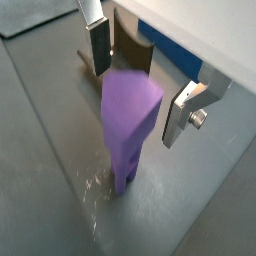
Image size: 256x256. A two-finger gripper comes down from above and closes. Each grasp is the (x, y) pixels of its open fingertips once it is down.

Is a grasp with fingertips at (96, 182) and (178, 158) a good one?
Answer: No

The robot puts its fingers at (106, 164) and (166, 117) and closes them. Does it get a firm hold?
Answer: Yes

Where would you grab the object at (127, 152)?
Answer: [[92, 116], [166, 123]]

